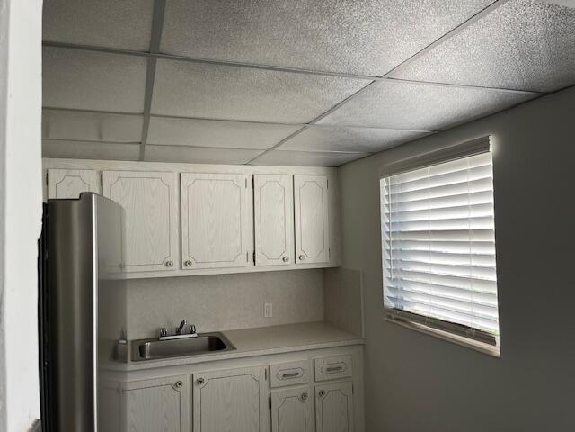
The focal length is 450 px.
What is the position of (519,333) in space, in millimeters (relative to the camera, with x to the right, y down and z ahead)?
(968, 489, 1874)

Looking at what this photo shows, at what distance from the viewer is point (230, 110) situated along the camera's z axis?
1.84 meters

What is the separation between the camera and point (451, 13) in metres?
1.05

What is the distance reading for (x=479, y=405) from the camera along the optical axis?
2107 millimetres

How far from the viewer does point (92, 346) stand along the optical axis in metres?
0.86

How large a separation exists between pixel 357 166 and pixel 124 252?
1.99m

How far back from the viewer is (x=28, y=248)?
281 mm

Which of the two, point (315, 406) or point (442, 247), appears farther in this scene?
point (315, 406)

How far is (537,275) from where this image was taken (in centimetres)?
179

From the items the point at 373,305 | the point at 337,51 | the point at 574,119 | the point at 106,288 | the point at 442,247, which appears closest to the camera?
the point at 106,288

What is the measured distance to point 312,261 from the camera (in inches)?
136

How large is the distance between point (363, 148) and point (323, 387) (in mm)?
1642

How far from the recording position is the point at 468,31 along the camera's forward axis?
3.77ft

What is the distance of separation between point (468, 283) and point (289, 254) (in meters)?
1.49

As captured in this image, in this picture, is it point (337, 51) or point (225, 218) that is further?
point (225, 218)

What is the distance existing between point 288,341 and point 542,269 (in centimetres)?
182

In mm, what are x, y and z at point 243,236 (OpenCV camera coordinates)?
(-323, 147, 3268)

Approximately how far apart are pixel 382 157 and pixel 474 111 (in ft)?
3.25

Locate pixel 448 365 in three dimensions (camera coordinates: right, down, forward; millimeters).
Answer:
(825, 766, 2301)

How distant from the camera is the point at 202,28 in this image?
3.62ft

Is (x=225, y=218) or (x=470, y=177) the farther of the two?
(x=225, y=218)

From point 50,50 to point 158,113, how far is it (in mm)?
642

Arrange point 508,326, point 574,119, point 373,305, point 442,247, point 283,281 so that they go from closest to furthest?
point 574,119 → point 508,326 → point 442,247 → point 373,305 → point 283,281
